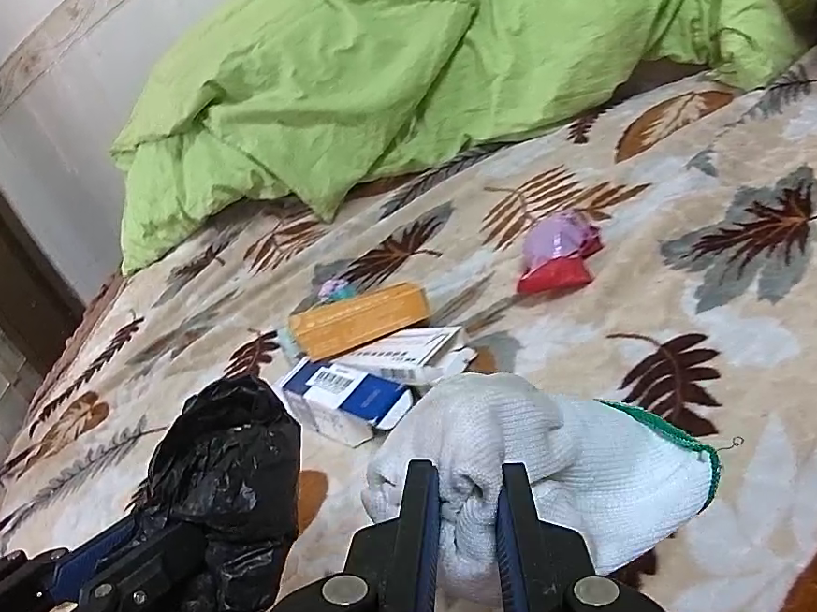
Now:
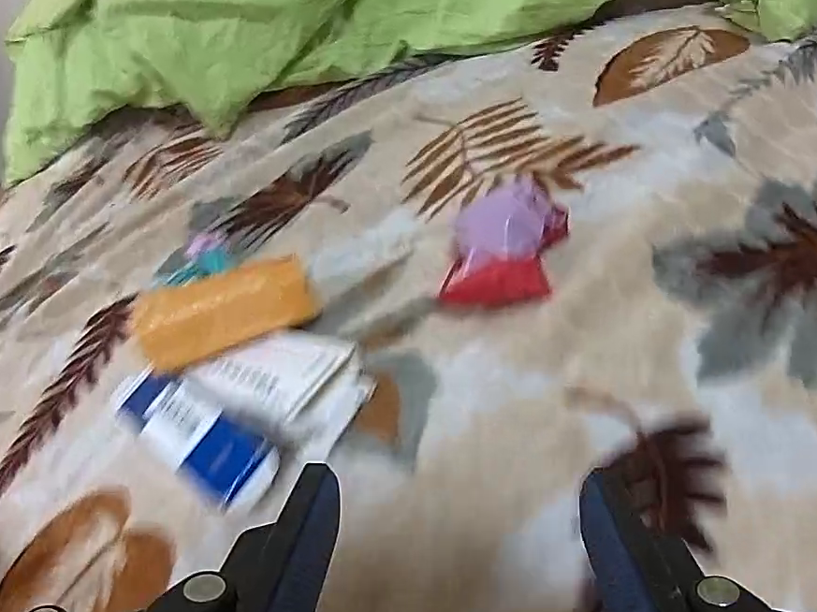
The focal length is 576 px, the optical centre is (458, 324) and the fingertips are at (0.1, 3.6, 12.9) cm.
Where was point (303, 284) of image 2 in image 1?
[419, 294]
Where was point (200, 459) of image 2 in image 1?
[354, 402]
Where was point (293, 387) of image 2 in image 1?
[419, 352]
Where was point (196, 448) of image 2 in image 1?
[350, 396]
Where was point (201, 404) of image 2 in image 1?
[351, 372]
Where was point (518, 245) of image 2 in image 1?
[566, 250]
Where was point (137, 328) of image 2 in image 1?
[292, 336]
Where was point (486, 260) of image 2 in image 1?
[545, 261]
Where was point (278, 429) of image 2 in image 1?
[411, 375]
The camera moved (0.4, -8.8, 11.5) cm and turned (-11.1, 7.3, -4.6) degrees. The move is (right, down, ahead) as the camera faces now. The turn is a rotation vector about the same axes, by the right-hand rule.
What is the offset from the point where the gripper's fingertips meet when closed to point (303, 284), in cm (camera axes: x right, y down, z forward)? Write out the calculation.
Same point in image 1: (419, 294)
Lens distortion: small
Without the rotation = (419, 294) rotated by (11.1, -7.3, 4.6) degrees = (349, 172)
Shift in y = 172 - 284 = -112 px
Pixels from centre = 172 - 324 = -152 px
Depth = (focal length × move down - pixels from centre × move ahead) / shift = (576 × (-8.8) - (-152) × 11.5) / (-112) = (-5068.8 - (-1748)) / (-112) = -3320.8 / (-112) = 29.7 cm
Right of the camera ≈ -8.2 cm
Down from the camera ≈ -2.1 cm
Offset = (right, down, depth) - fingertips = (-8.2, -2.1, 29.7) - (0.1, 3.6, 12.9) = (-8.3, -5.7, 16.8) cm
Between the fingers? no
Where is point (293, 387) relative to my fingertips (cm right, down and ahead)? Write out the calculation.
Same point in image 1: (419, 352)
Lens distortion: small
Without the rotation = (419, 352) rotated by (11.1, -7.3, 4.6) degrees = (346, 233)
Shift in y = 233 - 387 = -154 px
Pixels from centre = 233 - 324 = -91 px
Depth = (focal length × move down - pixels from centre × move ahead) / shift = (576 × (-8.8) - (-91) × 11.5) / (-154) = (-5068.8 - (-1046.5)) / (-154) = -4022.3 / (-154) = 26.1 cm
Right of the camera ≈ -7.7 cm
Down from the camera ≈ 2.9 cm
Offset = (right, down, depth) - fingertips = (-7.7, 2.9, 26.1) - (0.1, 3.6, 12.9) = (-7.8, -0.7, 13.2) cm
Between the fingers? no
